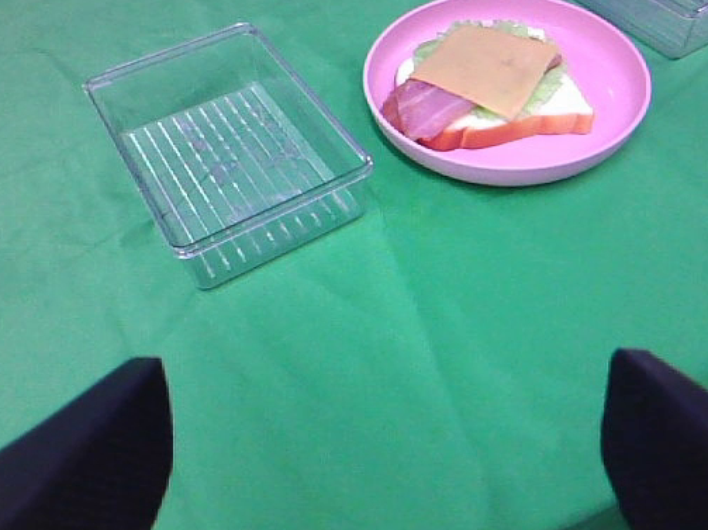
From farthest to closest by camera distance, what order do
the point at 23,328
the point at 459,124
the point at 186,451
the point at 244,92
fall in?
1. the point at 244,92
2. the point at 459,124
3. the point at 23,328
4. the point at 186,451

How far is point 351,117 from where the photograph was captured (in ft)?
1.75

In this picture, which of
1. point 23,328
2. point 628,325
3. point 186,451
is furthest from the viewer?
point 23,328

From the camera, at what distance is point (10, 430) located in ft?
1.30

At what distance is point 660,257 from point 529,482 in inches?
6.83

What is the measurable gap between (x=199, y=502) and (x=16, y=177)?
0.948 ft

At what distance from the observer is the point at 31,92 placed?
0.58 m

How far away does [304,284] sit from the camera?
1.447ft

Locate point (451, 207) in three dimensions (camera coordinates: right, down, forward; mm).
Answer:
(67, -39, 471)

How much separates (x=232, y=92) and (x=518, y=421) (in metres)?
0.34

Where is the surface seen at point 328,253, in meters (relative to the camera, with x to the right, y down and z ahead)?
(-0.016, -0.007, 0.454)

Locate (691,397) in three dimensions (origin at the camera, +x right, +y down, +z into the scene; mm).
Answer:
(48, 19, 98)

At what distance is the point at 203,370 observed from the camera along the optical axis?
0.41 m

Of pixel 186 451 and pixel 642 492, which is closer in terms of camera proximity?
pixel 642 492

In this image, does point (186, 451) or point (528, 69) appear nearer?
point (186, 451)

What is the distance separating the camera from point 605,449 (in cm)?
12.2

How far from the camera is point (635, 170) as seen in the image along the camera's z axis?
1.576 ft

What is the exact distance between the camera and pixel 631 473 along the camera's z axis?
0.11m

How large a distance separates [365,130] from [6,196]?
260 mm

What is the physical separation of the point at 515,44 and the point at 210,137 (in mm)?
246

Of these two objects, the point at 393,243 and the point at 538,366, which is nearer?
the point at 538,366

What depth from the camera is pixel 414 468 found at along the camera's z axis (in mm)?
367

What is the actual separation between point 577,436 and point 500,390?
4.6cm
